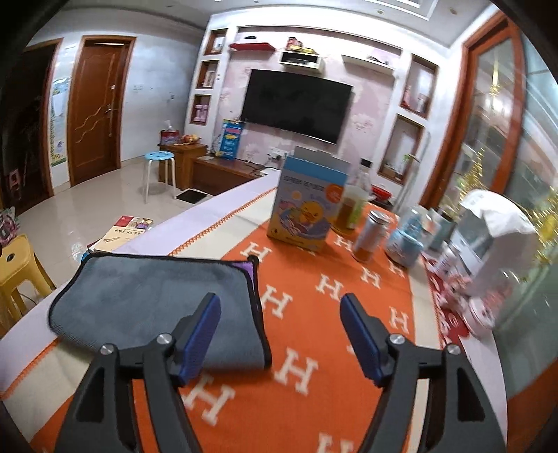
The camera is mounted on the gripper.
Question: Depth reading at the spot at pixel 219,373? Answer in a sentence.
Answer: The depth at the spot at pixel 219,373 is 201mm.

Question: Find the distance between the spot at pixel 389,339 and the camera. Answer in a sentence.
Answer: The z-distance from the camera to the spot at pixel 389,339 is 71mm.

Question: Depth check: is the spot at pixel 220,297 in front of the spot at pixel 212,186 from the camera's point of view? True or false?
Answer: true

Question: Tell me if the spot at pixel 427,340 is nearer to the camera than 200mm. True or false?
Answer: false

